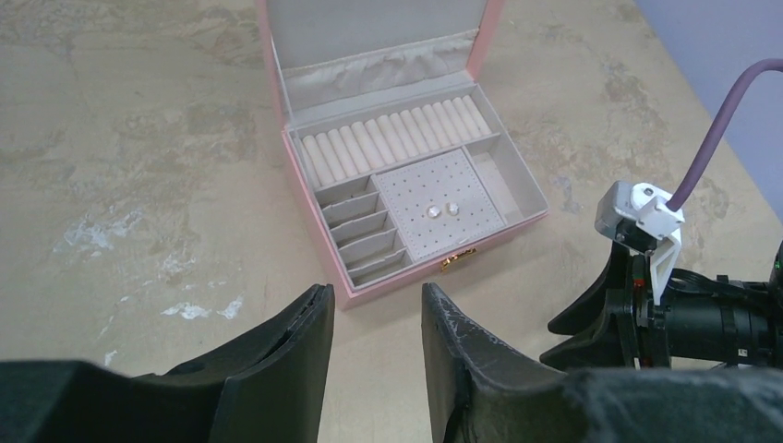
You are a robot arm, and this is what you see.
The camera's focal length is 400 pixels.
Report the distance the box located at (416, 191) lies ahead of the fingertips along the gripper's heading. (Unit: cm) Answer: 20.7 centimetres
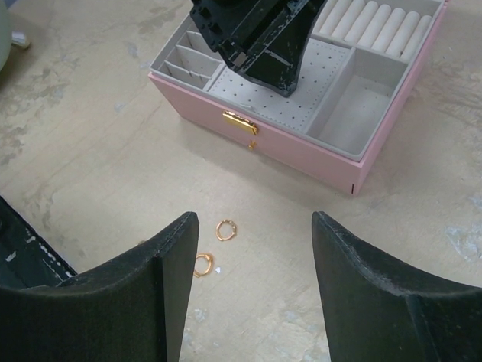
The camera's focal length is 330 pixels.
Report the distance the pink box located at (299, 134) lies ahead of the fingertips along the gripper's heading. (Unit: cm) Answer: 11.8 centimetres
